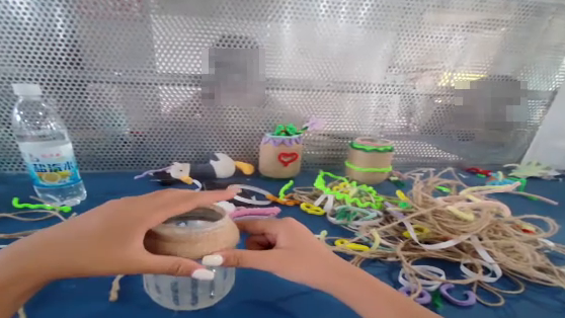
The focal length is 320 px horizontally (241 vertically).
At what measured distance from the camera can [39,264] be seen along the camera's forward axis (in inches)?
7.02

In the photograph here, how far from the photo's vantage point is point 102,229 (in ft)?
0.657

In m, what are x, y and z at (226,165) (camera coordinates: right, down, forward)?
(-0.122, 0.021, 0.696)

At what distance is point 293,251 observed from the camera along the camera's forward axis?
0.830 feet

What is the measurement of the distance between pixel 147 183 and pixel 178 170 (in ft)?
0.232

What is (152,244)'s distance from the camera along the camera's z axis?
240mm

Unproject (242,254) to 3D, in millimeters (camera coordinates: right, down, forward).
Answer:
(-33, 102, 247)

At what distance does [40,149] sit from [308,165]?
56.5cm

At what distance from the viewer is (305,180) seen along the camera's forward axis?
790 mm

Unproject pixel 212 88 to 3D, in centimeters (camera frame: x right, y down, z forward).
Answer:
(-28.4, -36.3, 135.0)

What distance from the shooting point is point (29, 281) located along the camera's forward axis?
175mm

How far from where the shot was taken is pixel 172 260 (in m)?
0.221

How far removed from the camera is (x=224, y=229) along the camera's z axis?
25.6 centimetres

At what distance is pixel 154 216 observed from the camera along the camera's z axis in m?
0.221
